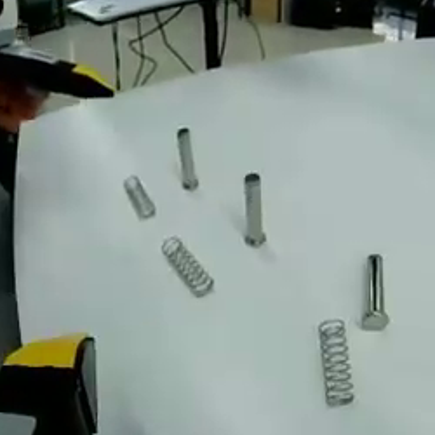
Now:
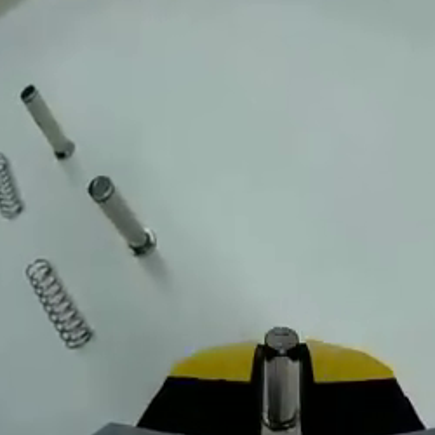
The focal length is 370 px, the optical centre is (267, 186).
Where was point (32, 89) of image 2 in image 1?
[185, 131]
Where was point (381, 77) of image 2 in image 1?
[417, 165]
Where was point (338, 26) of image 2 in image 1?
[387, 134]
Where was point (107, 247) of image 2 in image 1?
[226, 238]
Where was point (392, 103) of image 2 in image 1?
[424, 179]
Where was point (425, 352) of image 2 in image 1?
out of view
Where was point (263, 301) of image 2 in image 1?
[341, 275]
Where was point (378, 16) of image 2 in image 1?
[416, 129]
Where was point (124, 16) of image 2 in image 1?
[229, 112]
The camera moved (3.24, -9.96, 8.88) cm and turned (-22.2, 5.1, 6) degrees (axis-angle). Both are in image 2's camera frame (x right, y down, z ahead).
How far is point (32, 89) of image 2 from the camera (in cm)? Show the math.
In image 1: (185, 131)
Lens distortion: too large to triangulate
Depth by eye ≈ 18.4 cm
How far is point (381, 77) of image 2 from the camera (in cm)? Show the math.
In image 1: (417, 165)
Lens distortion: too large to triangulate
Depth by eye ≈ 26.6 cm
